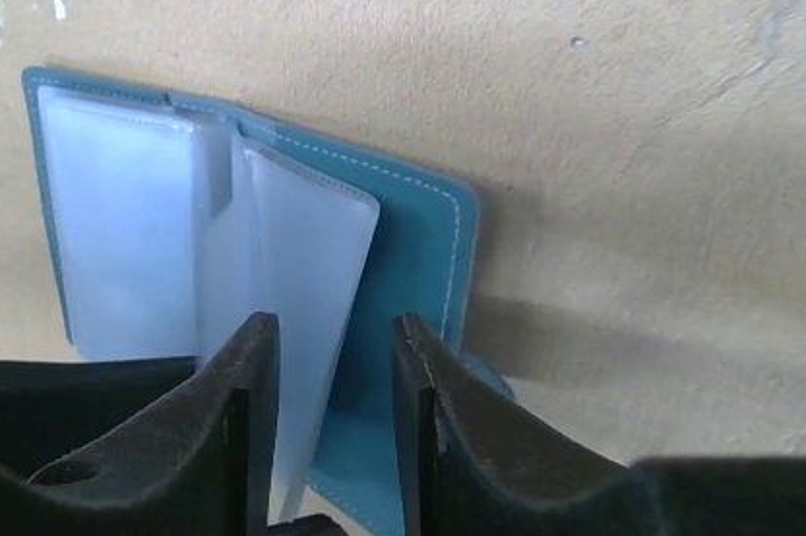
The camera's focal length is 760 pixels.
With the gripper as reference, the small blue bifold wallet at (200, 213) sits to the left.
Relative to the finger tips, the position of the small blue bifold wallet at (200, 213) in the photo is higher.
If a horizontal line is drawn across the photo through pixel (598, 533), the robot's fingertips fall above it.
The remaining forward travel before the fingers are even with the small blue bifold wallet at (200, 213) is 0.052 metres.
